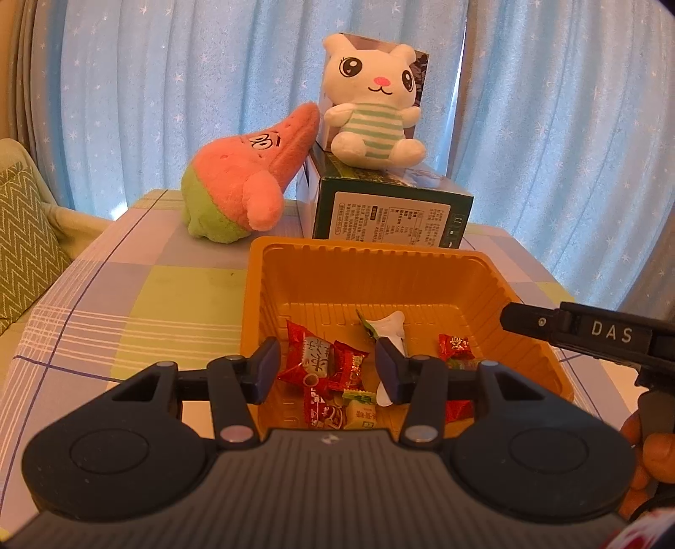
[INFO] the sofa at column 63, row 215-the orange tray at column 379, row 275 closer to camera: orange tray
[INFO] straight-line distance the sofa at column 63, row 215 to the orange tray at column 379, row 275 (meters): 1.013
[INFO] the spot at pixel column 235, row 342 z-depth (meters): 0.282
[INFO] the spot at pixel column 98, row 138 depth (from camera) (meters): 0.743
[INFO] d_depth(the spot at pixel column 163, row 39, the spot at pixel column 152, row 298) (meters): 0.248
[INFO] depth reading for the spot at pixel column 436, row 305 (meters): 0.360
